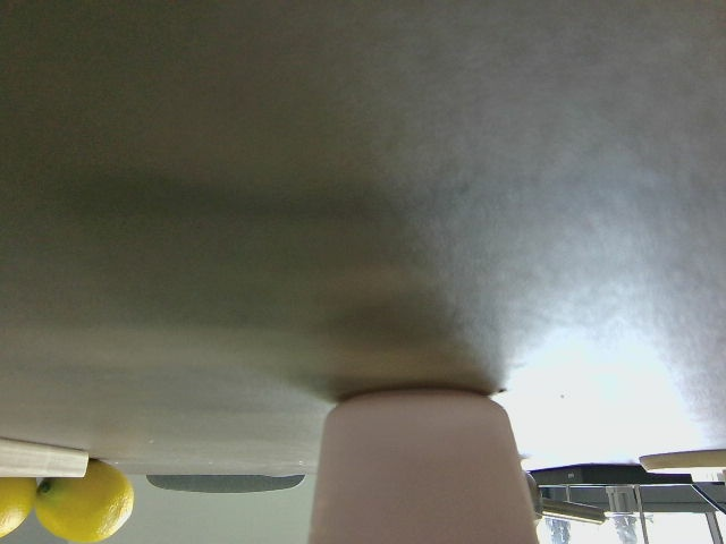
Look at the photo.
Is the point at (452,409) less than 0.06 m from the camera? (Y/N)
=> N
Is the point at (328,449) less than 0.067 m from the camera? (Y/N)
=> N
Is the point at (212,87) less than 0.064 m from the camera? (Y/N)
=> Y
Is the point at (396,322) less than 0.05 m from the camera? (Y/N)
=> N
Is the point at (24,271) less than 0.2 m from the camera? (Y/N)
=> Y
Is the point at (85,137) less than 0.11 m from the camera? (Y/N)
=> Y
